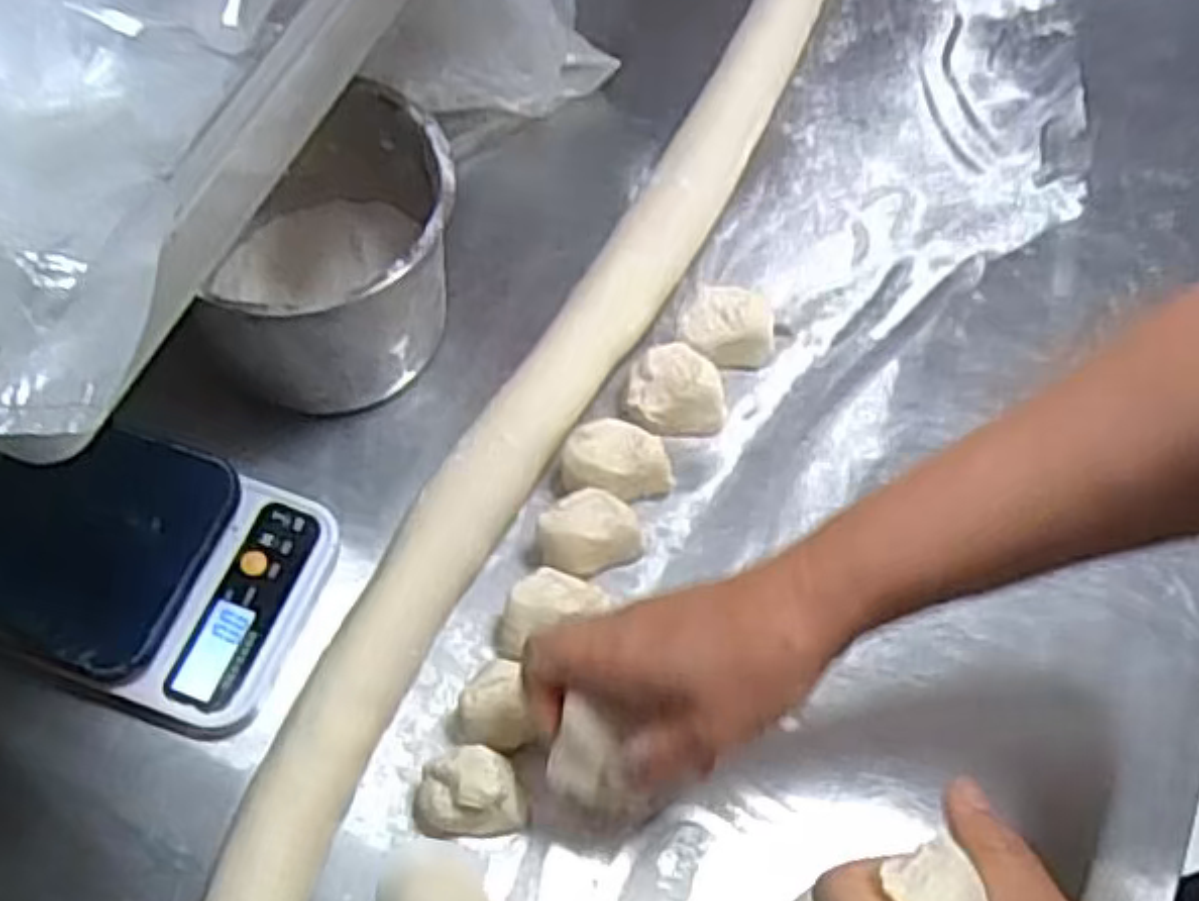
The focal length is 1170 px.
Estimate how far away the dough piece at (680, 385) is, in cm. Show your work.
Endpoints: (621, 393), (726, 393)
True size ≈ 5.8 cm
Size in pixels = 726 − 621 = 105 px
Distance from the camera = focal length × true size ÷ size in pixels = 1170 × 5.8 ÷ 105 = 64.6 cm
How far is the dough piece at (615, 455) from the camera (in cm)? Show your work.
Endpoints: (558, 466), (672, 466)
True size ≈ 6.1 cm
Size in pixels = 672 − 558 = 114 px
Distance from the camera = focal length × true size ÷ size in pixels = 1170 × 6.1 ÷ 114 = 62.6 cm
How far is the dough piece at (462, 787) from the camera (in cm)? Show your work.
Endpoints: (412, 797), (525, 797)
True size ≈ 5.3 cm
Size in pixels = 525 − 412 = 113 px
Distance from the camera = focal length × true size ÷ size in pixels = 1170 × 5.3 ÷ 113 = 54.9 cm
